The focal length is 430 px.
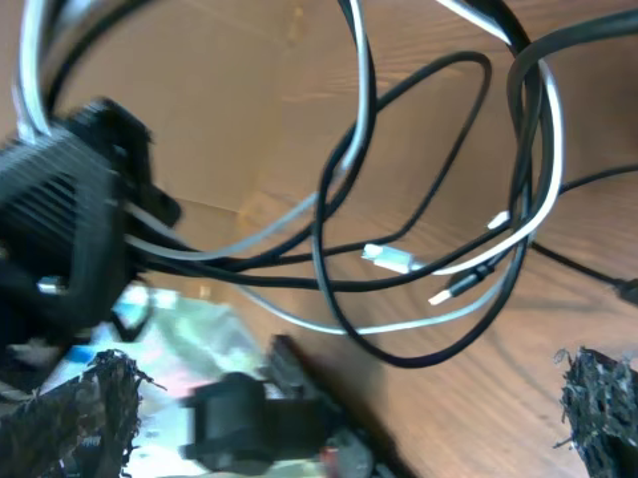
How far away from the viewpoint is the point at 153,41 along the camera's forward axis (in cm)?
83.5

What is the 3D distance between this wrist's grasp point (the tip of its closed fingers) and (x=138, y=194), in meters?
0.094

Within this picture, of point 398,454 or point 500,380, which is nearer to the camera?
point 500,380

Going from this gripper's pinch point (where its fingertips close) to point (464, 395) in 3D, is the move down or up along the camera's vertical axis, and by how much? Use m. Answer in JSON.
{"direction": "down", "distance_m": 0.096}

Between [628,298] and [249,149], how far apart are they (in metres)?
0.820

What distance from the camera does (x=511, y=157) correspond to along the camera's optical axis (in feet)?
1.170

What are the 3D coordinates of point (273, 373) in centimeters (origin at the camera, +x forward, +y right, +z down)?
(64.6, -6.7, 20.0)

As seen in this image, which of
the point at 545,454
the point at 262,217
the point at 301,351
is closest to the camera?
the point at 545,454

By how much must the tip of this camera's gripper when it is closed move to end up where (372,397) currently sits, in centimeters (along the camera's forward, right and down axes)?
(36.5, 5.3, 13.6)

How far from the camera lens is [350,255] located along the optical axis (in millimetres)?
556

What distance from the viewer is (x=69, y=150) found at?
117mm

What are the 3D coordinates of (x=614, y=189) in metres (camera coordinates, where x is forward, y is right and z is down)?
(0.276, 0.198, -0.033)

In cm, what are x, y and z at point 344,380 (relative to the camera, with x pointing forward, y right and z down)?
(51.2, 3.1, 16.8)

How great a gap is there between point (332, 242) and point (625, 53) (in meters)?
0.394

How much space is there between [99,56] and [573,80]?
80.0cm

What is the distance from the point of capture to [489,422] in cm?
32.8

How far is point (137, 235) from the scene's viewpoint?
6.06 inches

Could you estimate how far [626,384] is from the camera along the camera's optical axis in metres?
0.074

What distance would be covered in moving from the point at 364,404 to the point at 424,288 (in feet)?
0.491

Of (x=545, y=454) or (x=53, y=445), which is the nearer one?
(x=53, y=445)

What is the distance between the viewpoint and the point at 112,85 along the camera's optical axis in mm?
825

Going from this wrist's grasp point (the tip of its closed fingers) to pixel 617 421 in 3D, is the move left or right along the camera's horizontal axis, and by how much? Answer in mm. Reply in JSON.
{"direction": "right", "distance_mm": 49}

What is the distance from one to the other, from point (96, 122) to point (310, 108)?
686 millimetres

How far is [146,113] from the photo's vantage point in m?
0.859

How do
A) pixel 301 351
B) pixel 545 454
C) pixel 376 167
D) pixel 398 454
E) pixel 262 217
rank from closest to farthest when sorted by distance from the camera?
pixel 545 454, pixel 398 454, pixel 376 167, pixel 301 351, pixel 262 217

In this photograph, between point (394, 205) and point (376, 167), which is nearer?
point (394, 205)

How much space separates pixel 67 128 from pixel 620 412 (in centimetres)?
13.9
